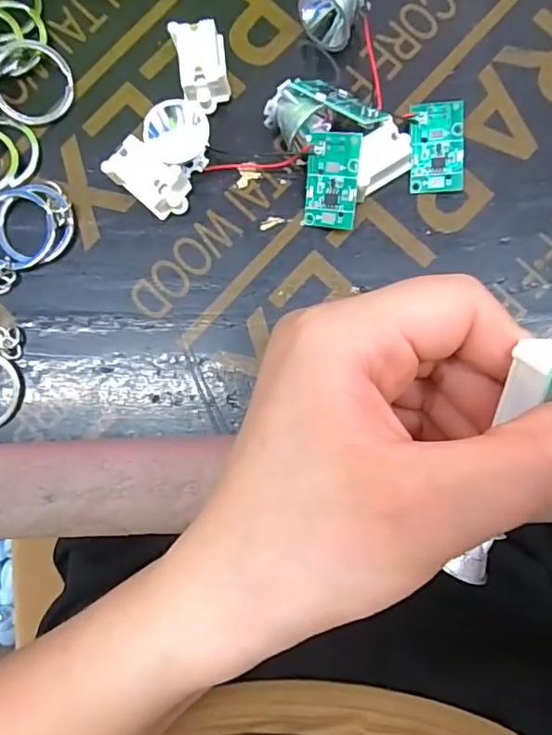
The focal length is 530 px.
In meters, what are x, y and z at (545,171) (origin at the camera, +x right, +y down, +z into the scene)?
(0.103, -0.075, 0.201)

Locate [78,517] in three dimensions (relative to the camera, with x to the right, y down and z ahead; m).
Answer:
(-0.068, 0.052, 0.181)

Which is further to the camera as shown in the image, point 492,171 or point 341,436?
point 492,171

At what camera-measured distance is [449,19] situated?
20.7cm

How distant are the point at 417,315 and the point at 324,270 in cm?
7.7

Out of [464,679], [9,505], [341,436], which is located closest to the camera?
[341,436]

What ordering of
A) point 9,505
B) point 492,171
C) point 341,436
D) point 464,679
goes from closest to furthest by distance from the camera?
point 341,436 → point 9,505 → point 492,171 → point 464,679

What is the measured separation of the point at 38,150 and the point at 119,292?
0.063 meters

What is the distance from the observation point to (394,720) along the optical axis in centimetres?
23.0

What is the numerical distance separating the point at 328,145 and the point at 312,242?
0.034 metres

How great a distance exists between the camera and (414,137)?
19.8cm

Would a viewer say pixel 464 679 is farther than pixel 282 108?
Yes

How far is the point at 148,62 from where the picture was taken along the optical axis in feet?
0.675

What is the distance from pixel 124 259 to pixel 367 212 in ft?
0.308

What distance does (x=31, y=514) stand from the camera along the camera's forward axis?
7.06 inches

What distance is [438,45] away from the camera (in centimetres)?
20.6

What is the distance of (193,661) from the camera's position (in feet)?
0.443

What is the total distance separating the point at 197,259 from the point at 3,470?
0.335ft

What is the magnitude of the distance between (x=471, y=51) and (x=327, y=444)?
17.7 cm

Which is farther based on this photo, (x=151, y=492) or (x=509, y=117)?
(x=509, y=117)

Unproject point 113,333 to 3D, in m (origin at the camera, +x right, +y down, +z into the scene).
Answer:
(-0.060, -0.013, 0.196)

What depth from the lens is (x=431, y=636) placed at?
235mm

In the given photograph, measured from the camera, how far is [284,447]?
0.411ft
